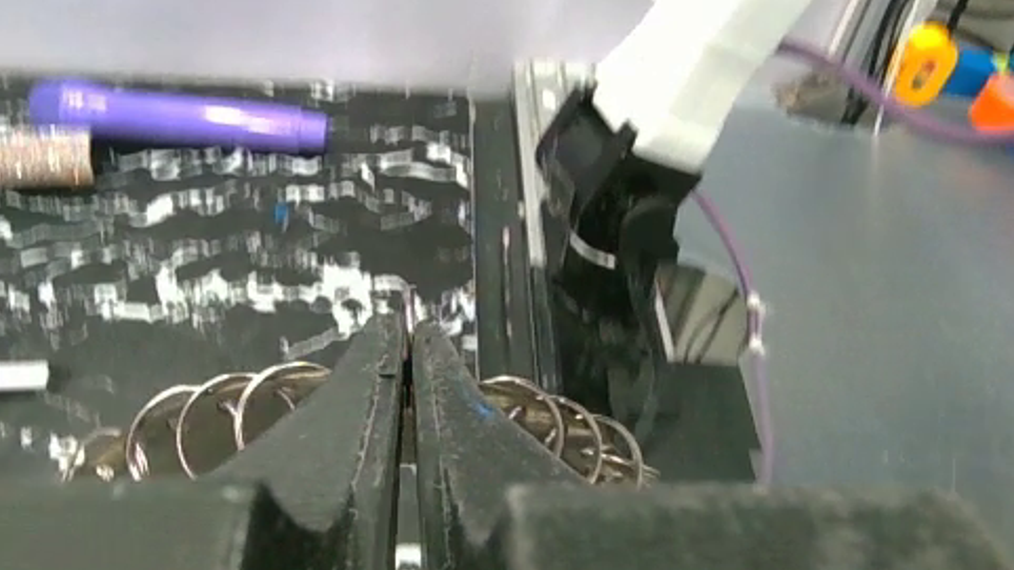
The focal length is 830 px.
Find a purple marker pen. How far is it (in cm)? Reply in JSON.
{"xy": [150, 116], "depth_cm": 64.6}
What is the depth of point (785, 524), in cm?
3.3
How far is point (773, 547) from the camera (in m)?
0.03
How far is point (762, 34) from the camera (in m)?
0.41
